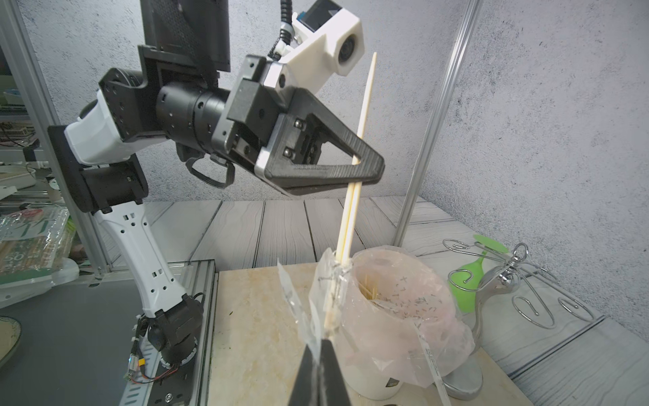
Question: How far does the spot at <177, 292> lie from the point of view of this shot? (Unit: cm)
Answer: 44 centimeters.

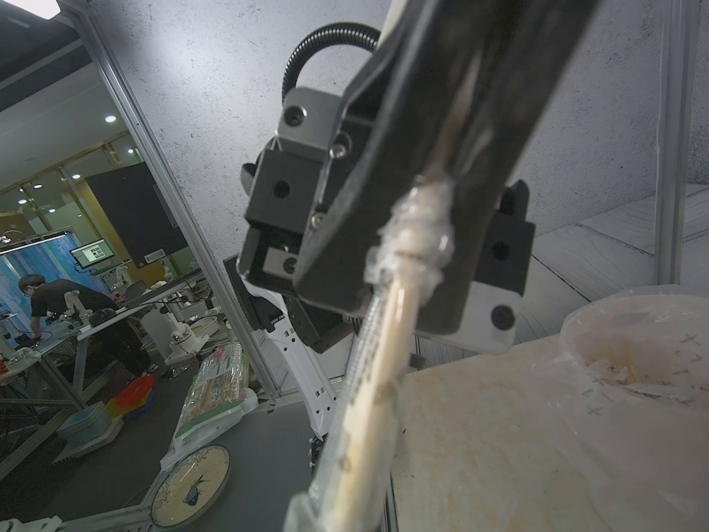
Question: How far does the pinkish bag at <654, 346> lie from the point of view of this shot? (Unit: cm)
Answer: 36 centimeters.

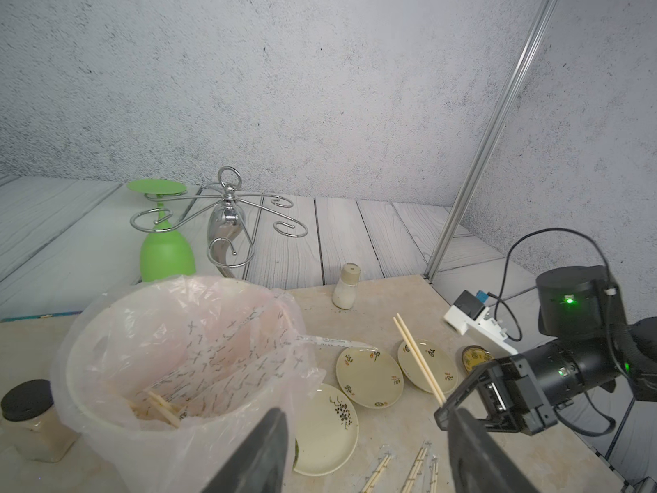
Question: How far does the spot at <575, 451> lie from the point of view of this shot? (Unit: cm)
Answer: 51 centimeters.

